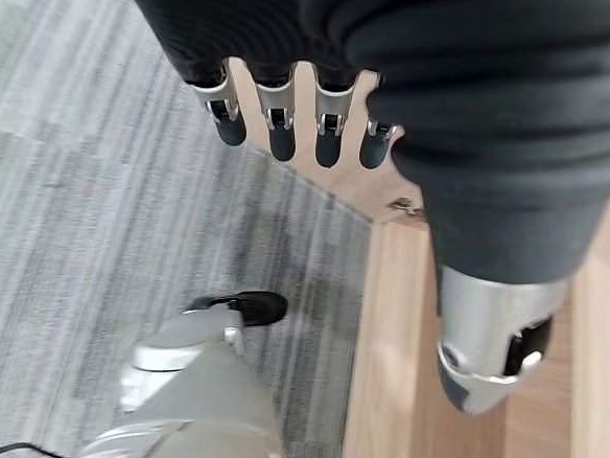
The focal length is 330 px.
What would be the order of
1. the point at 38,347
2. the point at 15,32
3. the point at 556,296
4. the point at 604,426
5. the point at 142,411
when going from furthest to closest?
the point at 15,32
the point at 38,347
the point at 604,426
the point at 142,411
the point at 556,296

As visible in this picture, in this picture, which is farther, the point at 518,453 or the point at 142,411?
the point at 518,453

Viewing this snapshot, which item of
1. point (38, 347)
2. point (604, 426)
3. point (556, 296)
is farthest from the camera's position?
point (38, 347)

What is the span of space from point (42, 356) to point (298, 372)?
1.409 ft

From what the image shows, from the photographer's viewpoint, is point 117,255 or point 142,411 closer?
point 142,411

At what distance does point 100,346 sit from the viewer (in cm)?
53.7

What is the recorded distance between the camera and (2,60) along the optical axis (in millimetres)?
586

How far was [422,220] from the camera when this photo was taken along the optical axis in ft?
2.08

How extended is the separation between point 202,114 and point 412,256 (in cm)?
52.9

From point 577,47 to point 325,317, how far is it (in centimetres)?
66.5

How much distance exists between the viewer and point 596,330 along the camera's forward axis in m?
0.30

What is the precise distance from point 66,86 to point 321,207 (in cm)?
53.2

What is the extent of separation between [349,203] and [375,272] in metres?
0.16

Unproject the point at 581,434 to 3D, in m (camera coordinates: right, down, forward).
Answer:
(0.252, 0.187, 0.290)

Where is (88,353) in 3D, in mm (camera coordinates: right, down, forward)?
(-356, 205, 528)

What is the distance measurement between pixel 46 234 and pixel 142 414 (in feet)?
1.65

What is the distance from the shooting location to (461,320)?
0.240 feet

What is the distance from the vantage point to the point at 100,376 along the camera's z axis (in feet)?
1.73

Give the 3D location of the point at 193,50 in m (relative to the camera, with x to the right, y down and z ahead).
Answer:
(-0.029, -0.047, 0.088)

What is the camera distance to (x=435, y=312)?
2.263 ft

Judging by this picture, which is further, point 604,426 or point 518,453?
point 518,453

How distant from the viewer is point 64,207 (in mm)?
564

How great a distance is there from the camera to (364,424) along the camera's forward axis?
597 mm
